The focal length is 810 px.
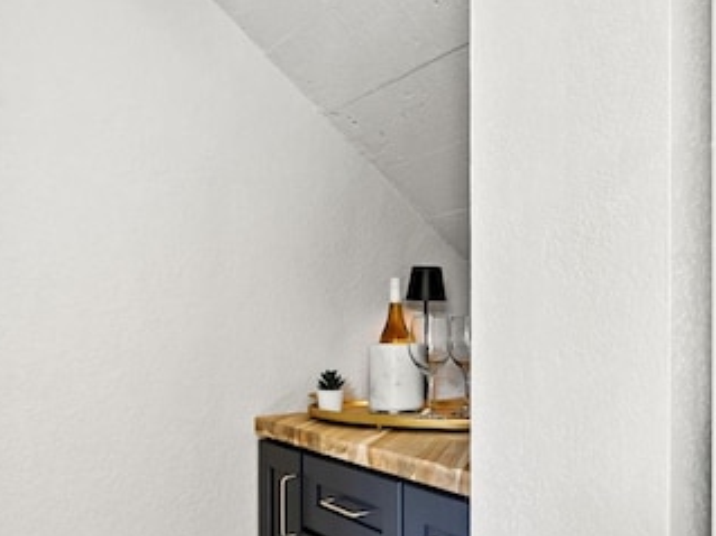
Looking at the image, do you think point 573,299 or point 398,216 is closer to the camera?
point 573,299

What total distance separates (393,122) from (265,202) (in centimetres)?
35

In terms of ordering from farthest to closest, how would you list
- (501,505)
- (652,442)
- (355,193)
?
(355,193) > (501,505) > (652,442)

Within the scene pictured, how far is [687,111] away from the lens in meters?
0.67

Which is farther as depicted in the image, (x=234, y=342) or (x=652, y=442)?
(x=234, y=342)

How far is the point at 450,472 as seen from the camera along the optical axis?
1244 mm

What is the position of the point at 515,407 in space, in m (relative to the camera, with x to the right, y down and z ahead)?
(0.16, 0.14, 0.80)

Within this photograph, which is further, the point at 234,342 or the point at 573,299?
the point at 234,342

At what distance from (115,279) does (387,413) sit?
2.07ft

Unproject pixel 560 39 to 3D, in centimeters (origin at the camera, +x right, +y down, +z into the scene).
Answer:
(19, -21, 76)

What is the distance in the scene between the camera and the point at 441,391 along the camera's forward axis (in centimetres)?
177

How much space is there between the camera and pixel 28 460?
1.64 meters

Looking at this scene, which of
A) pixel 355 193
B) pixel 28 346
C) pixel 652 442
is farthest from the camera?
pixel 355 193

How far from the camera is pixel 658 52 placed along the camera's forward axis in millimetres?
664

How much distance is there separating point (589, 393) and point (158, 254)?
1.28 meters

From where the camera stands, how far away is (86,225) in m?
1.74

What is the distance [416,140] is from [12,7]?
846 mm

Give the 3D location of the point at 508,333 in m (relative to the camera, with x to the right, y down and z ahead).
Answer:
(0.15, 0.07, 0.81)

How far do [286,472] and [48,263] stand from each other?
649 millimetres

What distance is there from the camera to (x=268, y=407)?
76.2 inches

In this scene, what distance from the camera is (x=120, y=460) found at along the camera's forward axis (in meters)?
1.74

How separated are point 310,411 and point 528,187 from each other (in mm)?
1214

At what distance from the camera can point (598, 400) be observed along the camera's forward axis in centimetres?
70
